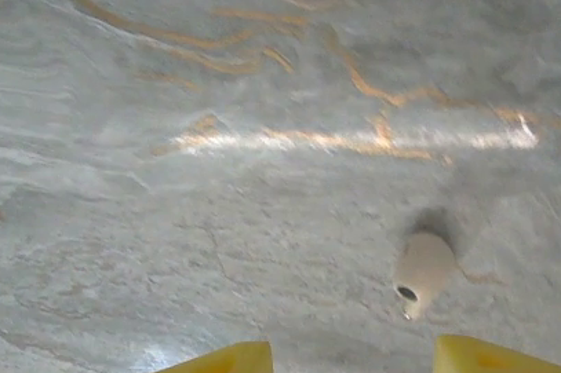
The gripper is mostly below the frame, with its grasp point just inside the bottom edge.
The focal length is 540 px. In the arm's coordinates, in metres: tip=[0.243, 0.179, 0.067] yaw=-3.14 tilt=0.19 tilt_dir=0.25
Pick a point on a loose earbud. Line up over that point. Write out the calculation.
Loose earbud: pixel (423, 267)
Going straight down, the gripper lands at: (392, 192)
Offset right in the image ~ 0.010 m
Offset up in the image ~ -0.020 m
Image right, in the arm's axes = (cos(yaw), sin(yaw)) = (cos(-3.14), sin(-3.14)) = (-1.000, -0.002)
Image up, in the arm's axes = (-sin(yaw), cos(yaw)) = (0.002, -1.000)
Move = offset right * image right + offset up * image up = 0.010 * (-1.000, -0.002) + (-0.020) * (0.002, -1.000) = (-0.010, 0.020) m
Goal = tip + move = (0.243, 0.179) + (-0.010, 0.020) = (0.233, 0.199) m
Distance to move = sqrt((-0.010)**2 + 0.020**2) = 0.022 m
Lined up before moving (within 0.02 m)? 0.022 >= 0.02, so no
